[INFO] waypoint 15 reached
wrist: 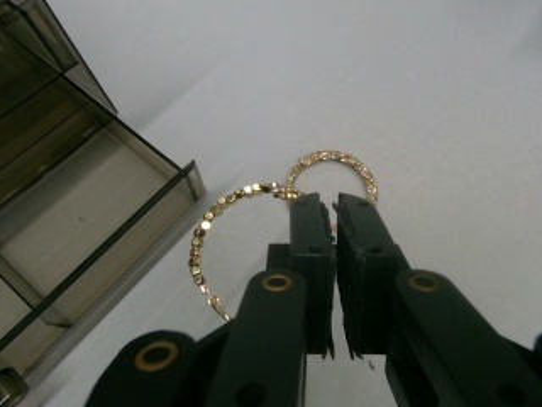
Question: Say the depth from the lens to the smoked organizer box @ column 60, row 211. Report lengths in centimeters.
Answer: approximately 18 centimetres

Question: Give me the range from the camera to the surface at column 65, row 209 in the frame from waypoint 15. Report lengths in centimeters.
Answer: approximately 18 centimetres

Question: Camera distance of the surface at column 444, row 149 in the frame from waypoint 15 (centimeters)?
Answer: approximately 19 centimetres

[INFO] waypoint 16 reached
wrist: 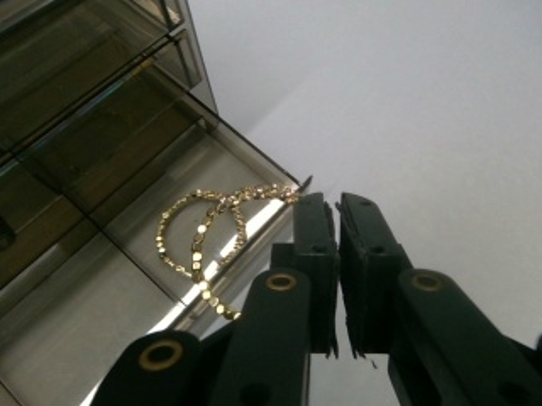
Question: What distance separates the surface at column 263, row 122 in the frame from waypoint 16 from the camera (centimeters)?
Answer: approximately 21 centimetres

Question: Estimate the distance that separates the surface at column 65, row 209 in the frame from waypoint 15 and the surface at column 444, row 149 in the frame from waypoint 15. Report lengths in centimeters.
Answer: approximately 19 centimetres

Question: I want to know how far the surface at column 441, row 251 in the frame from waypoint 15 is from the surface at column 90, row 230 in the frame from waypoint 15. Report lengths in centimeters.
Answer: approximately 16 centimetres

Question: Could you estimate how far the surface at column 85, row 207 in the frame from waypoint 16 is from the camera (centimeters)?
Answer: approximately 17 centimetres

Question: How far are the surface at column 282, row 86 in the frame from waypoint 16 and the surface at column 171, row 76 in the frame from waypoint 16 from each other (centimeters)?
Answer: approximately 8 centimetres

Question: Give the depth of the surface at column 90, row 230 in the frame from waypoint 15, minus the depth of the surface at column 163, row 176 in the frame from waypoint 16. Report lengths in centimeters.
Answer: -3 centimetres

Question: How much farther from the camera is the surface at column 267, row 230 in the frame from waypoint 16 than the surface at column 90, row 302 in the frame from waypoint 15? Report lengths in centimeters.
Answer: 3 centimetres

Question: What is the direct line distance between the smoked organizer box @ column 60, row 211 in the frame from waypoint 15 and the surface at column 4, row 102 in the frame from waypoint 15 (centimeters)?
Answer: approximately 5 centimetres

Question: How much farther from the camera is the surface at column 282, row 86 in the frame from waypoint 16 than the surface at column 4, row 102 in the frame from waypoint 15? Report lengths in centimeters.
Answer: 7 centimetres

